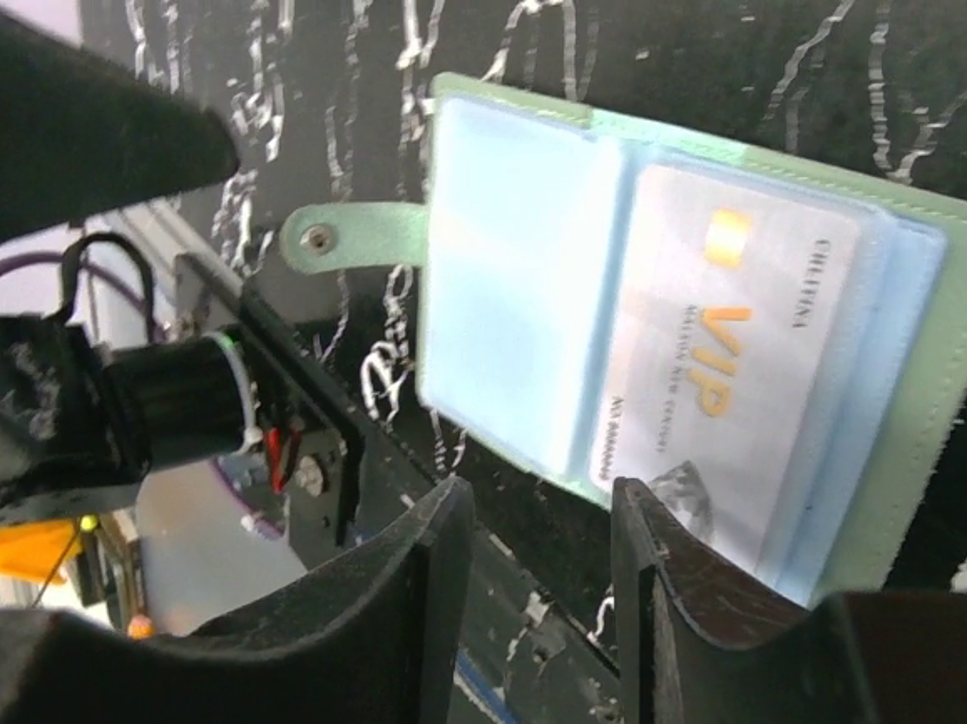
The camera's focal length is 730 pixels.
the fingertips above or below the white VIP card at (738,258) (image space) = below
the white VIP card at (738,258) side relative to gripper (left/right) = right
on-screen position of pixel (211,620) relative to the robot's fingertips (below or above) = below
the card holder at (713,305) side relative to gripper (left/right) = right
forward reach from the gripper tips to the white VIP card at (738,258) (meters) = 0.038
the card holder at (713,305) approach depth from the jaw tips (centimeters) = 3.6
